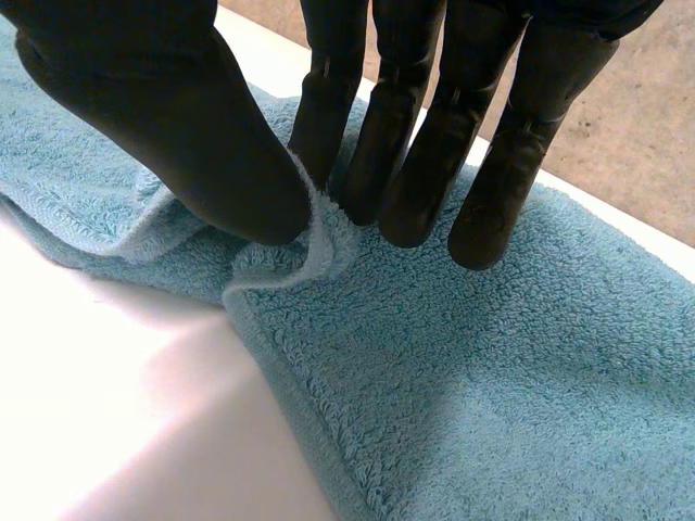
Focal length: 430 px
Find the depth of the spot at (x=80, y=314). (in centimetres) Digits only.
13.5
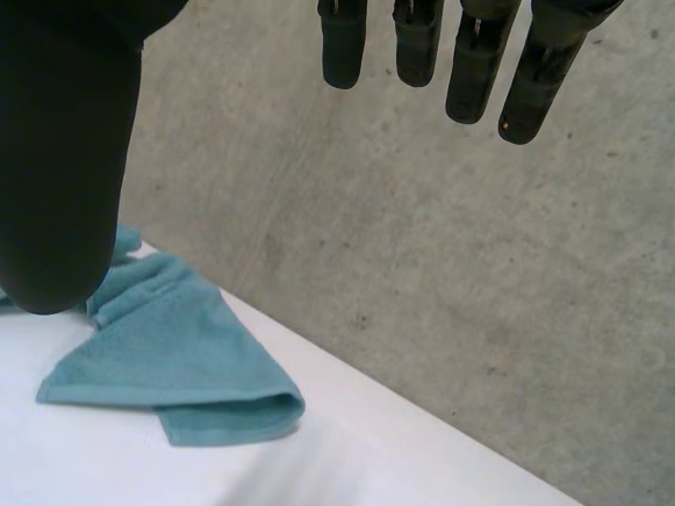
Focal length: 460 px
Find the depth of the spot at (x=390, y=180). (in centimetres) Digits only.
68.3
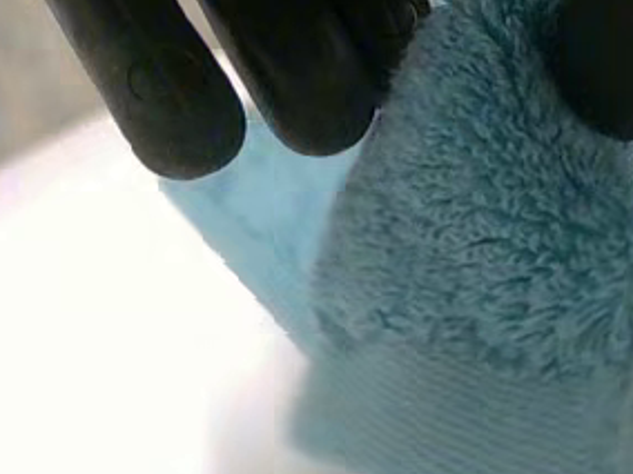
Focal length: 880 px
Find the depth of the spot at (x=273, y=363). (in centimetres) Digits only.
25.7
